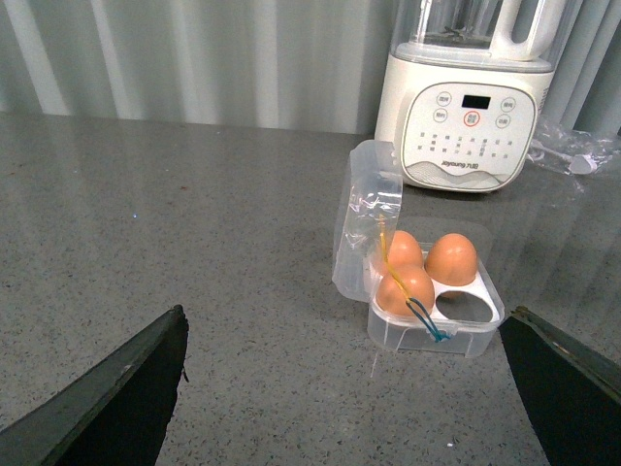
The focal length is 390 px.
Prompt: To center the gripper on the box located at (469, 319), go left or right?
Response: Right.

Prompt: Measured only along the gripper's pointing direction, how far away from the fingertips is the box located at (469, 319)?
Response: 145 mm.

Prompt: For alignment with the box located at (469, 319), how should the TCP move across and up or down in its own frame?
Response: Right by 112 mm / down by 130 mm.

